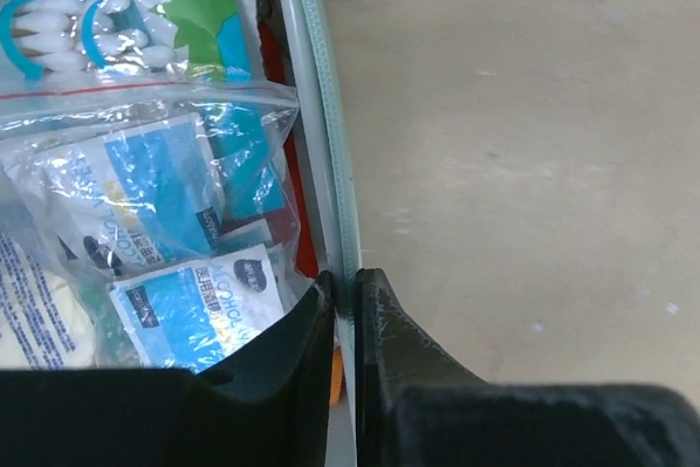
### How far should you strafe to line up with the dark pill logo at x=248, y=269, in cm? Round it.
It comes to 3 cm to the left.

